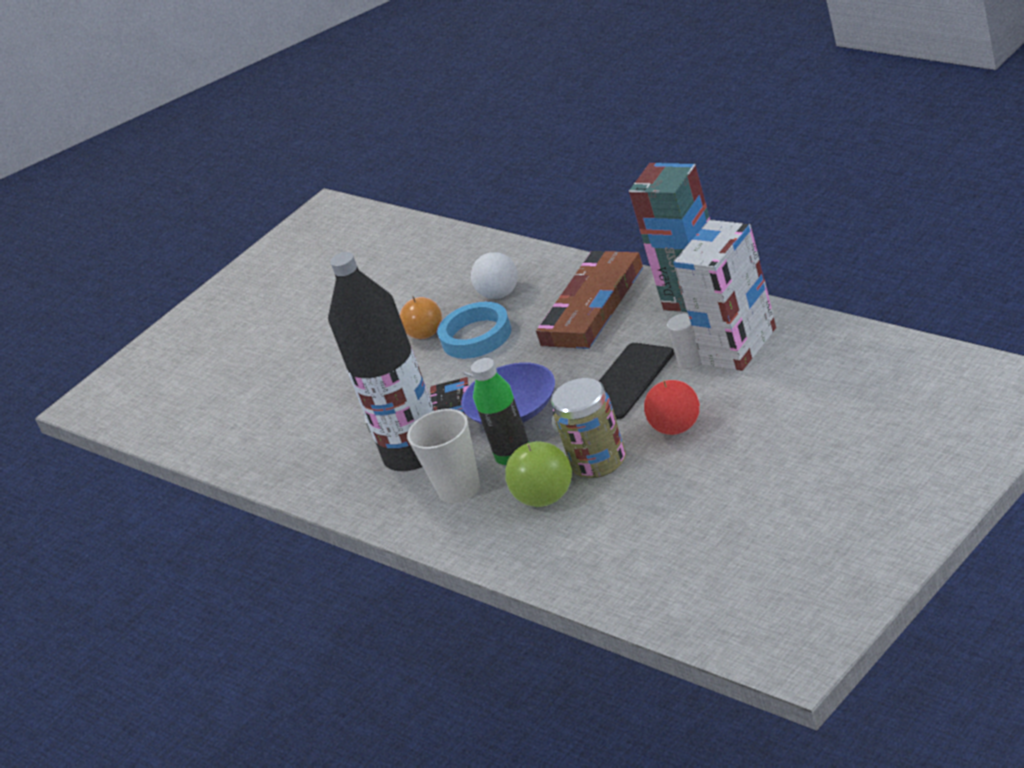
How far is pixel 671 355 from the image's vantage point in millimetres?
3136

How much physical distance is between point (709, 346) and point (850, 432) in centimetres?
25.6

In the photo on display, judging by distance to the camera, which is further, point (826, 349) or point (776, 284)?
point (776, 284)

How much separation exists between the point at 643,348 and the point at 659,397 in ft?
0.665

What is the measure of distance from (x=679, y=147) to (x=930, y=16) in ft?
1.871

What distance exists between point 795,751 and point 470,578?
749 mm

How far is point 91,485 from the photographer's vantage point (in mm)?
4450

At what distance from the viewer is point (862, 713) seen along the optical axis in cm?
342.2

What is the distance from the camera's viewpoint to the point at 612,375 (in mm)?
3130

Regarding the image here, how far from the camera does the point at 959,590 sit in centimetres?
357.4

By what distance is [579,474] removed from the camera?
2.975 m

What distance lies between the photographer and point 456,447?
9.704ft

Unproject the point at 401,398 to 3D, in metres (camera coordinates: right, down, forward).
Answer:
(-0.142, 0.019, 3.033)

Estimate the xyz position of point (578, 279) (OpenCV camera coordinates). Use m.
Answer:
(0.093, -0.146, 3.305)

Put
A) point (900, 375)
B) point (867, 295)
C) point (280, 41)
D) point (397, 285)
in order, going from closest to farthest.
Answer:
point (900, 375) < point (397, 285) < point (867, 295) < point (280, 41)

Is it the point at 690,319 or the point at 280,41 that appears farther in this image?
the point at 280,41

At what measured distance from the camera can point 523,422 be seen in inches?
121.86
